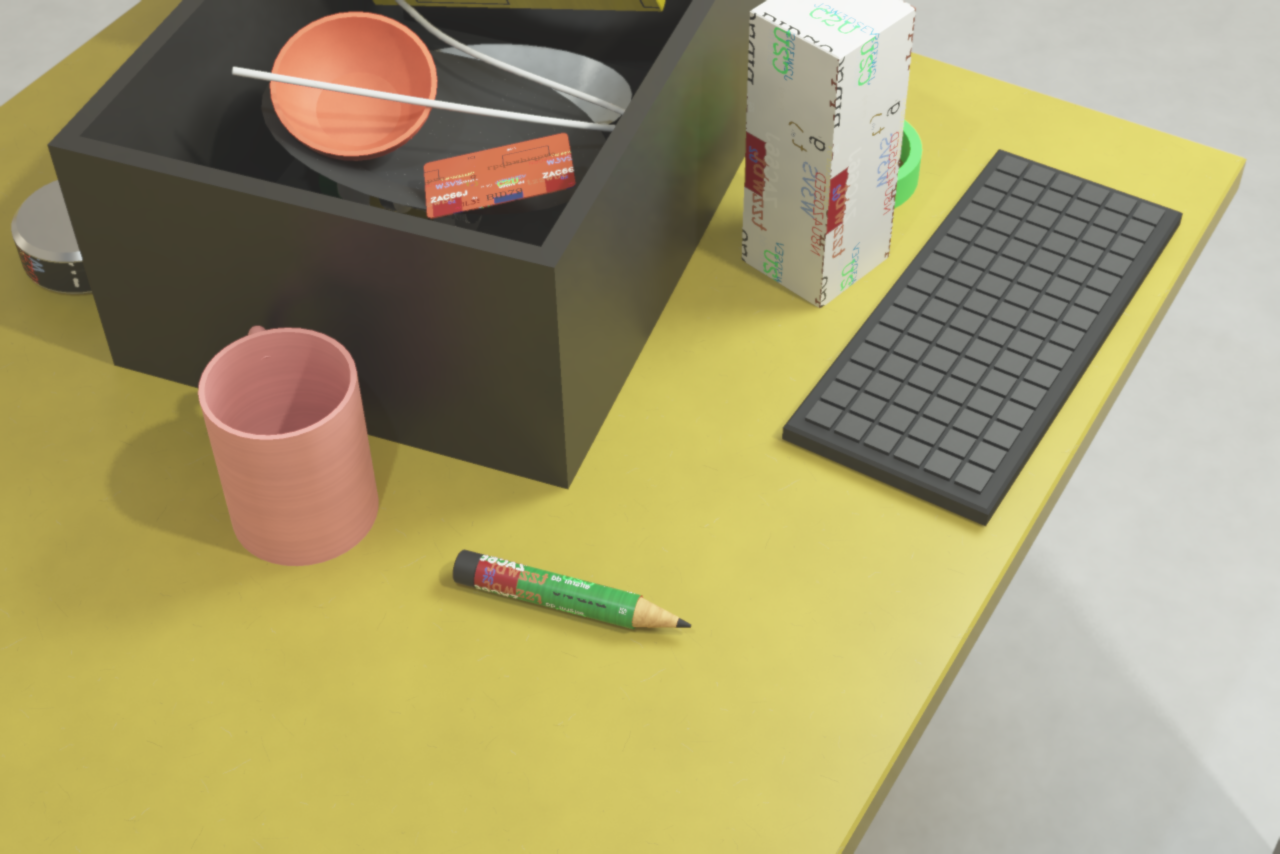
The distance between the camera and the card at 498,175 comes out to 42.8 inches.
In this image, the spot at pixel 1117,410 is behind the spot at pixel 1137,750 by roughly 12.6 inches.
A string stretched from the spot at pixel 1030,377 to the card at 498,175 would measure 13.1 inches.
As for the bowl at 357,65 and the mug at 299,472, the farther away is the bowl.
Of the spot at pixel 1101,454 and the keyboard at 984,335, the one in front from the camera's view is the keyboard at 984,335.
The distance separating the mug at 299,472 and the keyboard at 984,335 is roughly 16.6 inches.
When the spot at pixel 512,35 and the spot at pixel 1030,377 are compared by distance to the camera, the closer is the spot at pixel 1030,377.
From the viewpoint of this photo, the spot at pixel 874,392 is 43.6 inches away.
